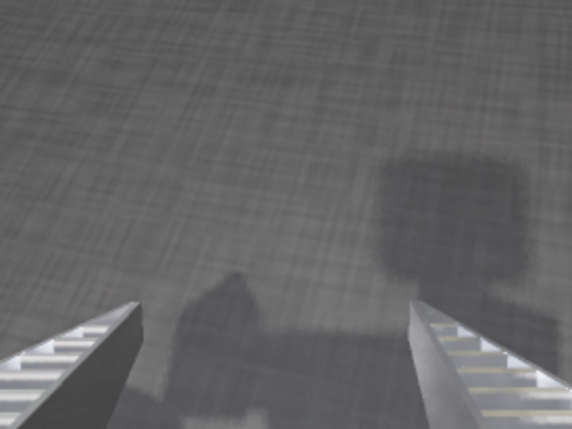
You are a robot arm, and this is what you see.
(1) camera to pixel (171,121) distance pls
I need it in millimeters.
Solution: Pixel (171,121) sits about 331 mm away.
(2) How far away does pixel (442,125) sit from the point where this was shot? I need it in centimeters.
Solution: It's about 30.2 cm away.
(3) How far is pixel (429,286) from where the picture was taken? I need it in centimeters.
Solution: The depth is 26.2 cm.
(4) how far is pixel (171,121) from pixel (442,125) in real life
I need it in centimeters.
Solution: Best guess: 14.0 cm.
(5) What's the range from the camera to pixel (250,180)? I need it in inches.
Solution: Maybe 12.0 in.
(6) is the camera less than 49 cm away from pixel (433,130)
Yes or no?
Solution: yes
